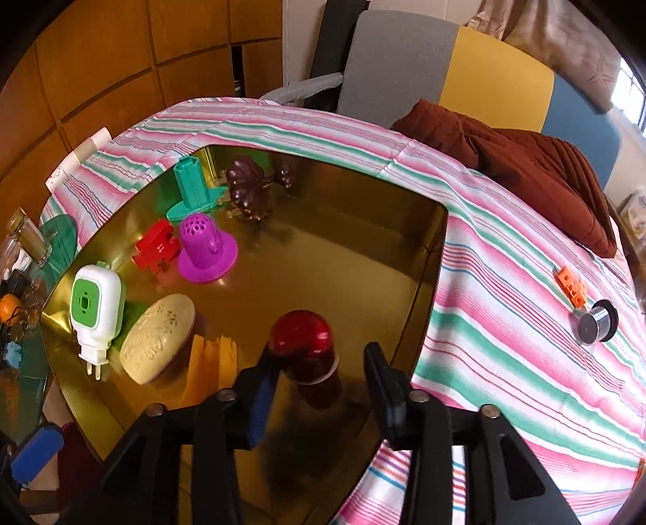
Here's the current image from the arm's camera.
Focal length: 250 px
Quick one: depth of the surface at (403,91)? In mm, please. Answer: 653
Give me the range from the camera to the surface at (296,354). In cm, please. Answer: 9.5
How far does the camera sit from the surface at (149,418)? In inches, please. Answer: 2.3
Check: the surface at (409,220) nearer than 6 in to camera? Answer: no
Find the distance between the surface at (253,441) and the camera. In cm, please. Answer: 6.5
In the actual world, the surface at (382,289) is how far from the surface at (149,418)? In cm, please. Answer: 17.4
